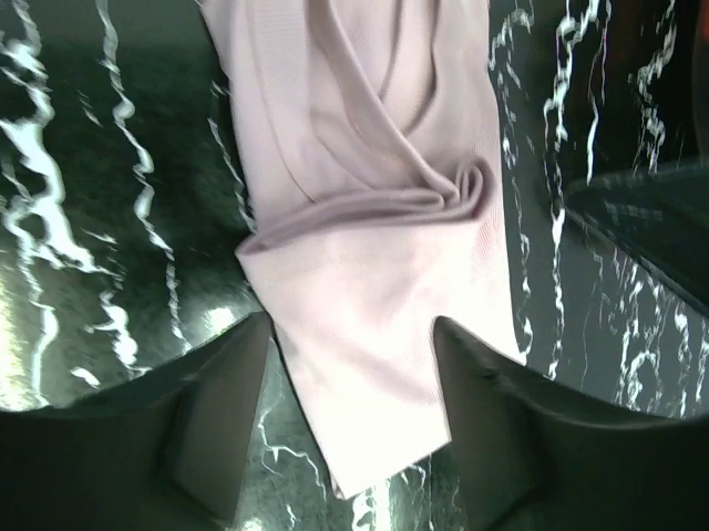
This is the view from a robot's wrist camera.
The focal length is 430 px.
**Question:** Follow the gripper's pointing line: does it get within 3.1 cm of the ribbed pink cloth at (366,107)?
**Answer:** yes

**Question:** How far in the gripper's pointing direction does the ribbed pink cloth lie beyond the fingertips, in centimeters? Roughly is fine.
**Answer:** 12

